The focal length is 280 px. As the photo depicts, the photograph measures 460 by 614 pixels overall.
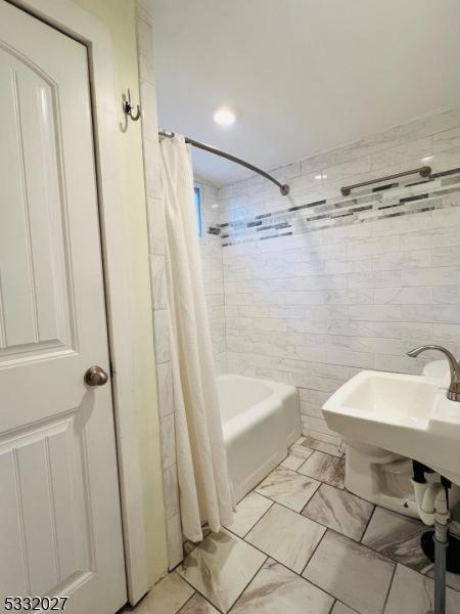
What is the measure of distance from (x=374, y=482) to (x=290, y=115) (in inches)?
84.1

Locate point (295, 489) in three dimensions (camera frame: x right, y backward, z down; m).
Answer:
(0.40, -1.73, 1.11)

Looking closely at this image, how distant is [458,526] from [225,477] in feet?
3.86

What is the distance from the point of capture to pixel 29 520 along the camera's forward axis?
83cm

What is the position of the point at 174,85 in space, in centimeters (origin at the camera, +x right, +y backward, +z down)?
(-27, -139, -109)

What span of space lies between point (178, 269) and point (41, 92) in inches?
27.2

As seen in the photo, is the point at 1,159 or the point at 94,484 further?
the point at 94,484

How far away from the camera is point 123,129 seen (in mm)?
1008

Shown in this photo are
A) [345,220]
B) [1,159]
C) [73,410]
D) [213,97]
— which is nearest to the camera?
[1,159]

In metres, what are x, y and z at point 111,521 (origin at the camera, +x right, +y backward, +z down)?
(-0.42, -1.00, 0.76)

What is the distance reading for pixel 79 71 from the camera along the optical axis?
898 millimetres

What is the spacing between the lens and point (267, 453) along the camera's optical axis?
6.17ft

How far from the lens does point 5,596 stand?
0.79 m

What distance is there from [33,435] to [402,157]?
2.32m

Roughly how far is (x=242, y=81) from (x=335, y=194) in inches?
39.7

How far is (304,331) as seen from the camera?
88.3 inches

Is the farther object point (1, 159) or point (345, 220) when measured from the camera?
point (345, 220)

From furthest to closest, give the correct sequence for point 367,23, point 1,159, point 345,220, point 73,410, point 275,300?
point 275,300, point 345,220, point 367,23, point 73,410, point 1,159

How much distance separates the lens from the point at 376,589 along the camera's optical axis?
1.12 m

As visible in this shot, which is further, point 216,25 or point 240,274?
point 240,274

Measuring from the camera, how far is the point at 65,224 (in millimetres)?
879

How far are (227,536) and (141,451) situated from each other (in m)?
0.74

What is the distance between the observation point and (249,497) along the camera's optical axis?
1.69 metres
